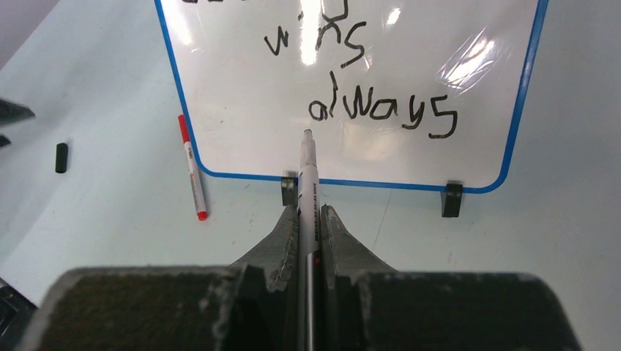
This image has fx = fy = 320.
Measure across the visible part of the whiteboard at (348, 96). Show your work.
Physical size ≈ 29.8 cm
Endpoints: (179, 96), (524, 96)
Size in pixels = 524 - 179 = 345 px
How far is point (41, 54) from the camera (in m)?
0.516
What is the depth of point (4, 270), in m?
0.378
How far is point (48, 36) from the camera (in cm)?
52.9
